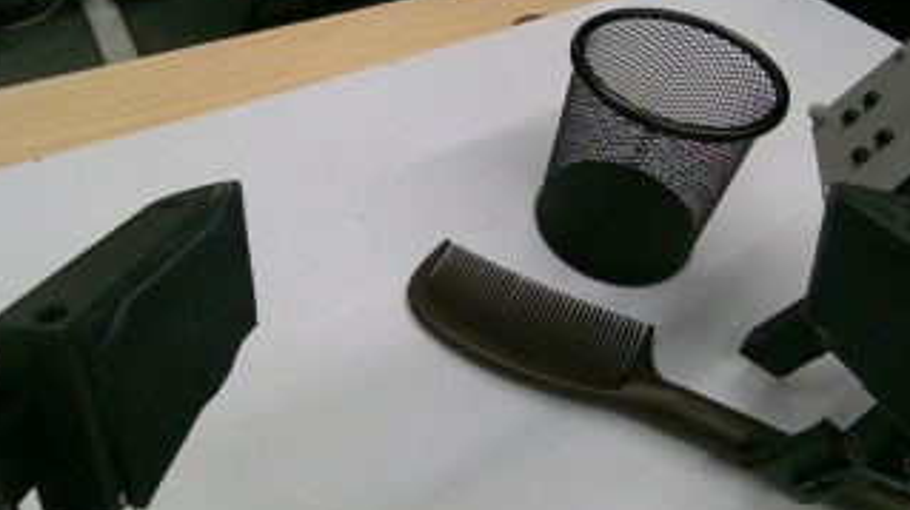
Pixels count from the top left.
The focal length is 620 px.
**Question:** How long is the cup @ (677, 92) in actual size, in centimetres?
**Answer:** 12.5 cm

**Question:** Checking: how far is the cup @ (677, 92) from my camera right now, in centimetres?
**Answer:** 30.0 cm

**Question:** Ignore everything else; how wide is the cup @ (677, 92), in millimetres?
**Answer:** 75 mm

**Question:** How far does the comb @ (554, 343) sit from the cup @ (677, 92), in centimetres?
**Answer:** 13.5 cm

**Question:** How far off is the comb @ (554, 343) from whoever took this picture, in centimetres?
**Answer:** 26.3 cm

